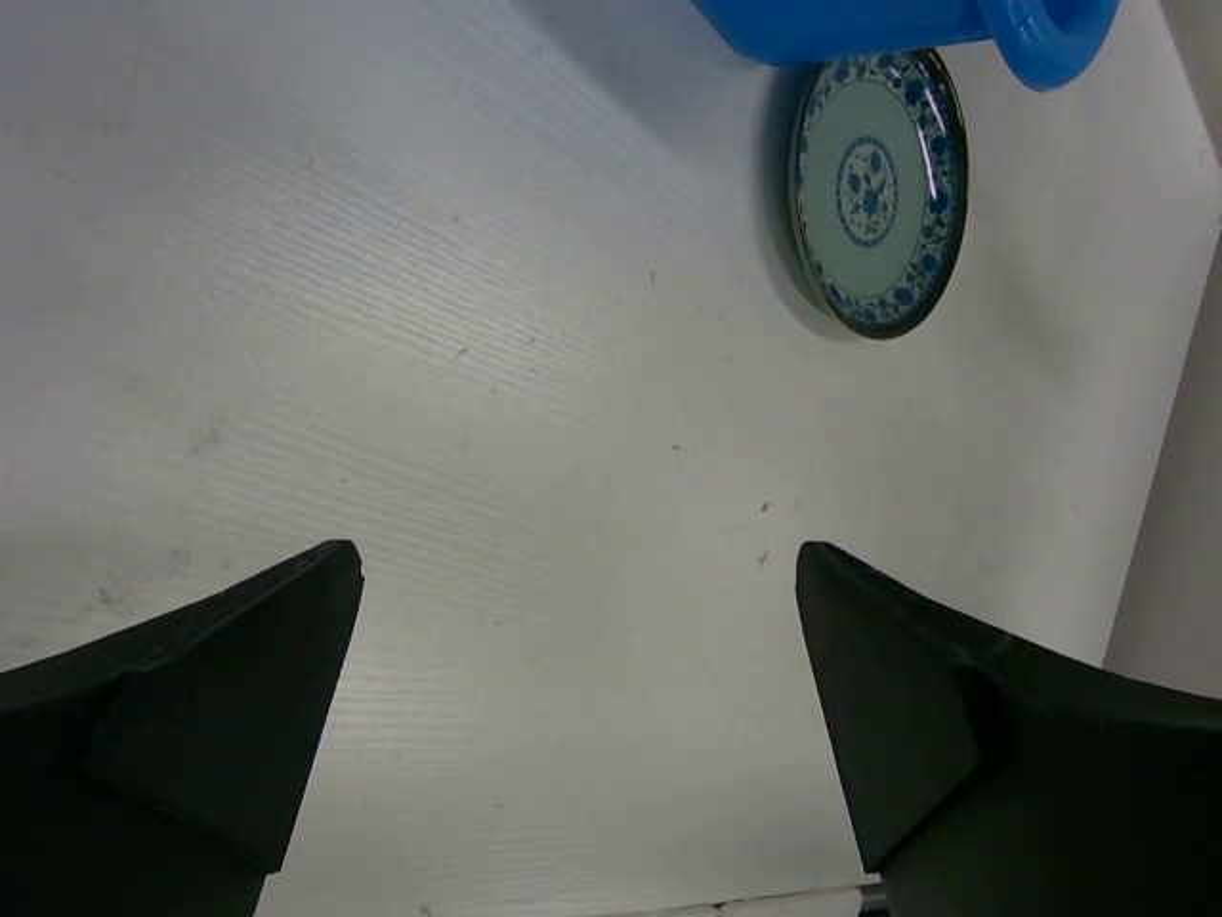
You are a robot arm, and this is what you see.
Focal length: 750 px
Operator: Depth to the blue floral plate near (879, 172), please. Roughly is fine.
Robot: Approximately 38 centimeters
